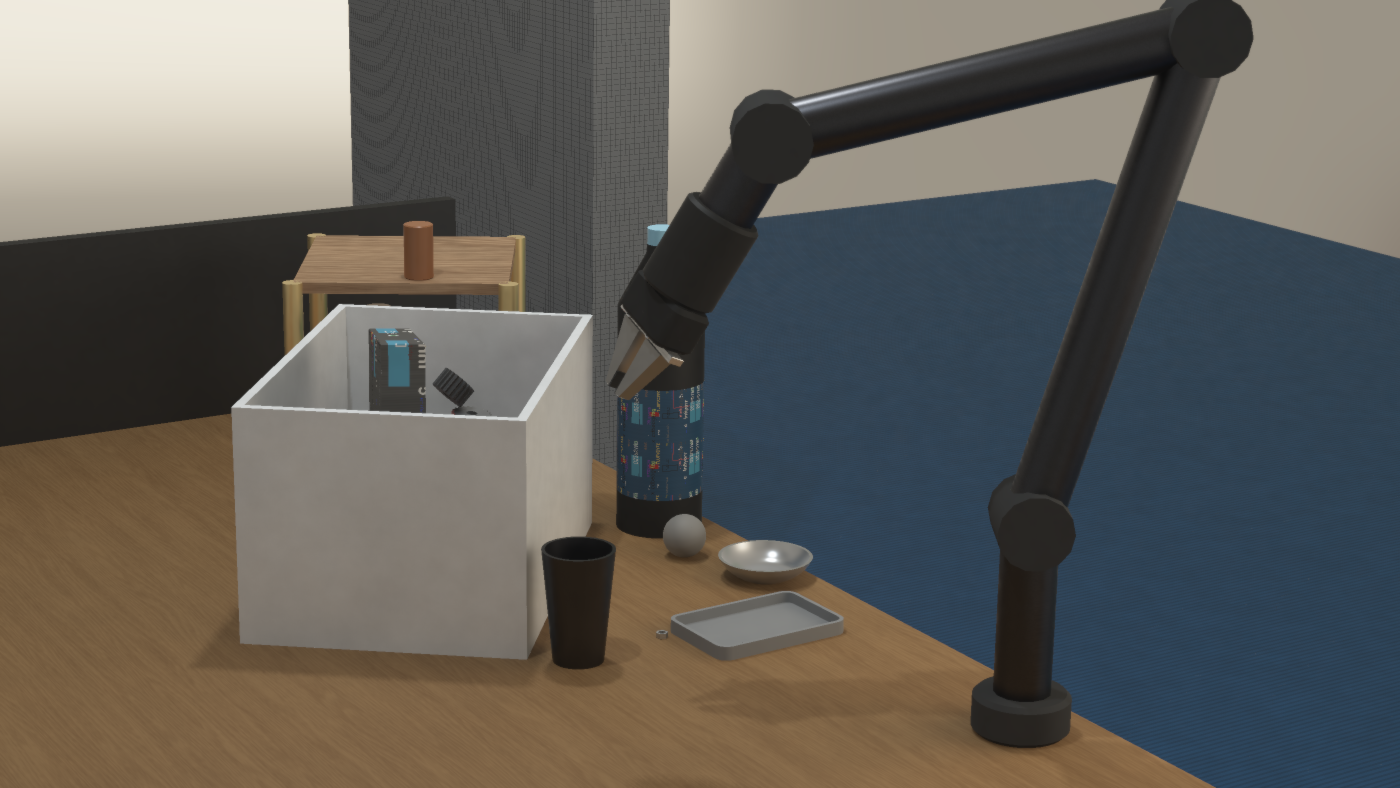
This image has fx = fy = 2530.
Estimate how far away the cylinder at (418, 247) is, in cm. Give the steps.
Real size ≈ 6.1 cm
Endpoints: (418, 221), (419, 280)
Size in pixels = √((419 - 418)² + (280 - 221)²) = 59 px
Depth = focal length × real size / size in pixels = 2530 × 6.1 / 59 = 261.6 cm
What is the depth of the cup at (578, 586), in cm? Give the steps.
Real size ≈ 11.8 cm
Endpoints: (578, 536), (578, 669)
Size in pixels = 669 - 536 = 133 px
Depth = focal length × real size / size in pixels = 2530 × 11.8 / 133 = 224.5 cm
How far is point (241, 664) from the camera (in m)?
2.218
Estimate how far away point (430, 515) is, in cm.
221.2
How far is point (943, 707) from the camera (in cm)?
214.9
